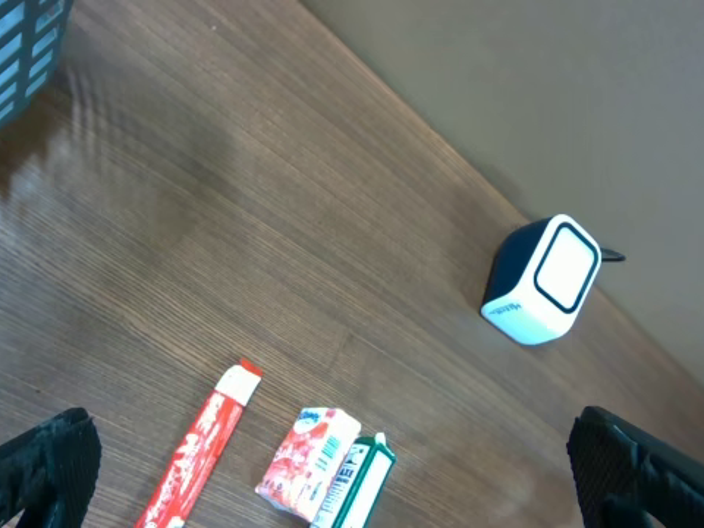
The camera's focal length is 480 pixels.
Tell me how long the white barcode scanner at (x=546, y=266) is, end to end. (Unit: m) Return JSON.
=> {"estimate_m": 0.142}
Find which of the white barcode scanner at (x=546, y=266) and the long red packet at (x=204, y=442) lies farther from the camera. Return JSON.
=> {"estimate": "white barcode scanner"}
